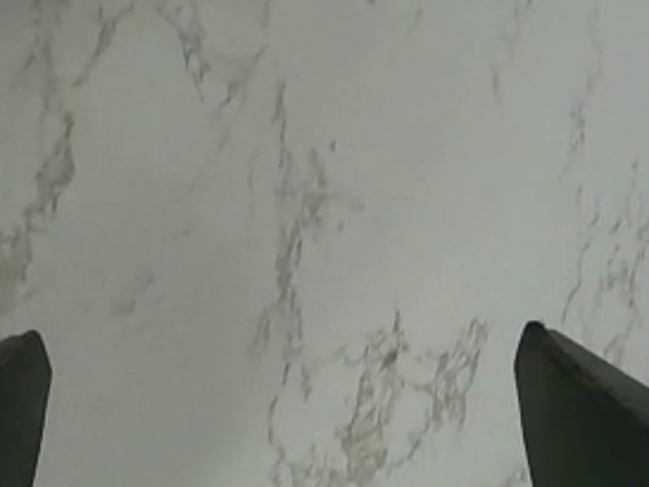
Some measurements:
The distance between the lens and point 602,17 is 0.442 metres.
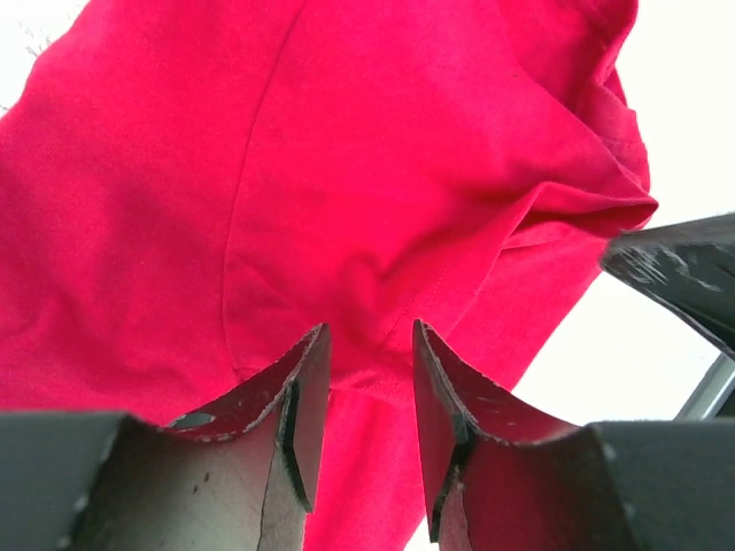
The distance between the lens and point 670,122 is 0.247 metres.
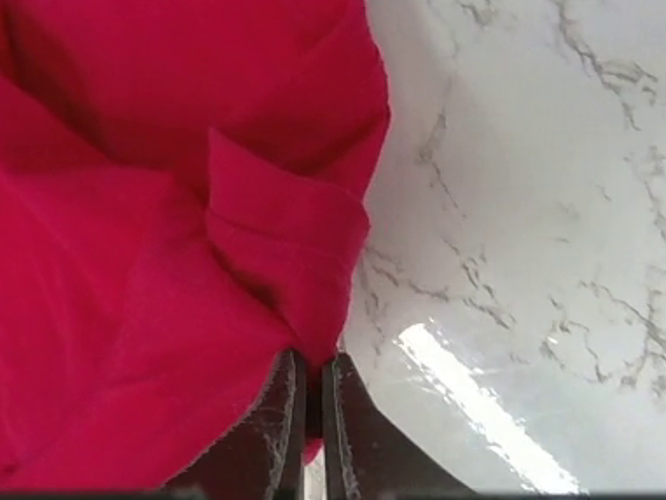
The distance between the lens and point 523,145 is 0.190 metres.
